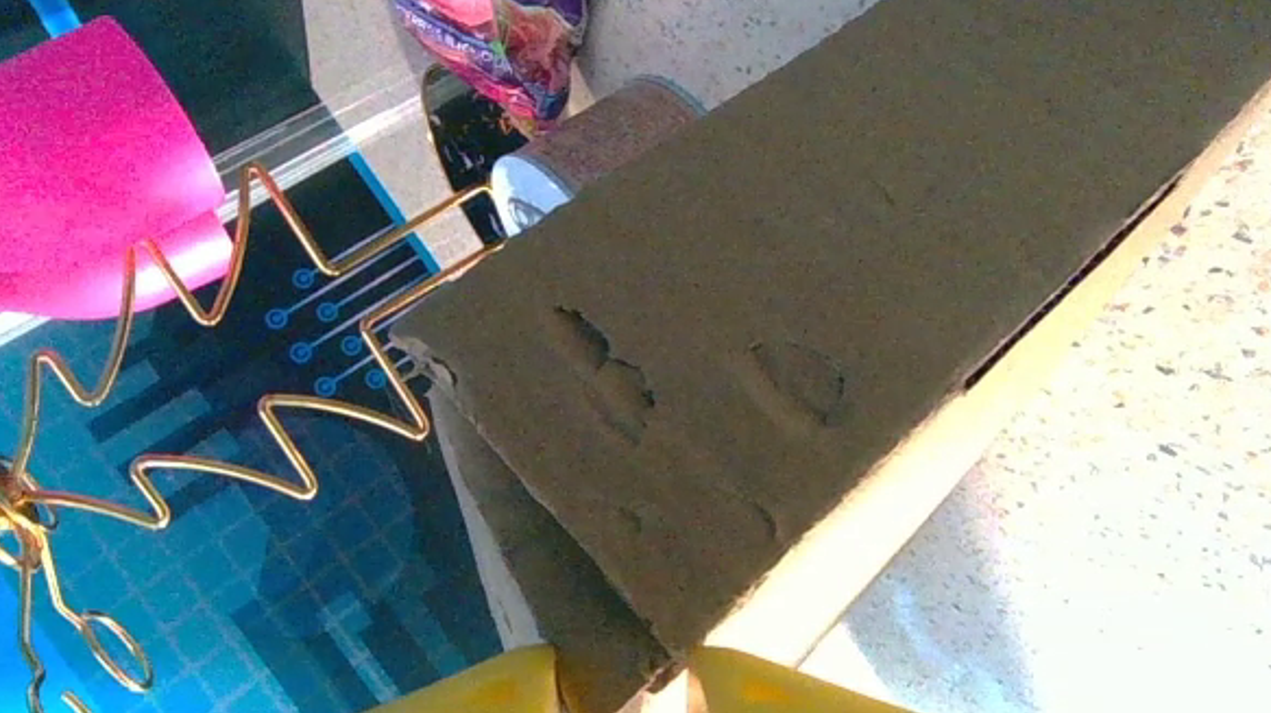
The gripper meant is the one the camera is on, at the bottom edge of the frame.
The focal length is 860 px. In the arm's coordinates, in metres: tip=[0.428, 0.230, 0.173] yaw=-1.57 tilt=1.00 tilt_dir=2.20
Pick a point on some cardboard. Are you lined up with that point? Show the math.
Cardboard: pixel (718, 384)
Going straight down, the gripper lands at: (641, 681)
Offset right in the picture ≈ -0.019 m, ignoring height (the point only appears right of the landing spot because of the viewpoint)
Offset up in the picture ≈ 0.010 m
Picture right, in the arm's axes = (cos(yaw), sin(yaw)) = (cos(-1.57), sin(-1.57)) = (0.001, -1.000)
Picture up, in the arm's axes = (-sin(yaw), cos(yaw)) = (1.000, 0.001)
Move = offset right · picture right + offset up · picture up = -0.019 · (0.001, -1.000) + 0.010 · (1.000, 0.001) = (0.010, 0.019) m
Target = tip + move = (0.428, 0.230) + (0.010, 0.019) = (0.438, 0.249) m
Distance to move = √(0.010² + 0.019²) = 0.021 m
Lined up (within 0.02 m)? 0.021 ≥ 0.02, so no
